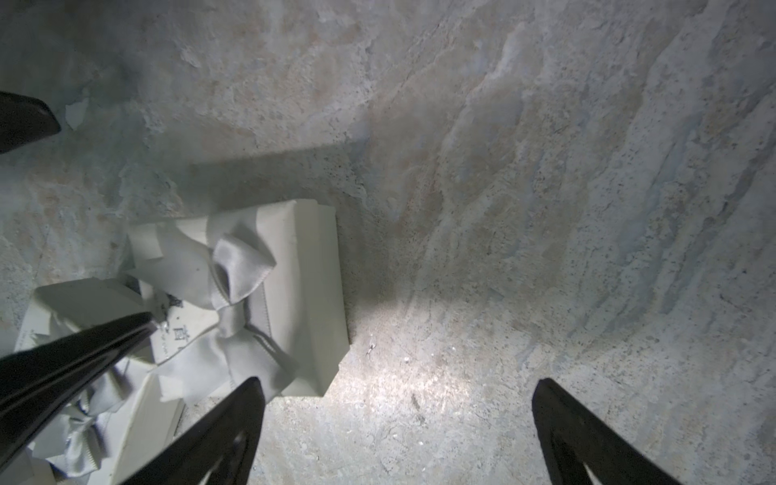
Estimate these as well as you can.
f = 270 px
Operator: If the grey bow located at (x=216, y=278) were nudged away from the picture's centre line, which way would it travel, right or left?
Robot: left
Operator: Which side of the grey bow located at (x=216, y=278) do I put my fingers on to slide it farther from the gripper, right or left, in the camera view?
Robot: right
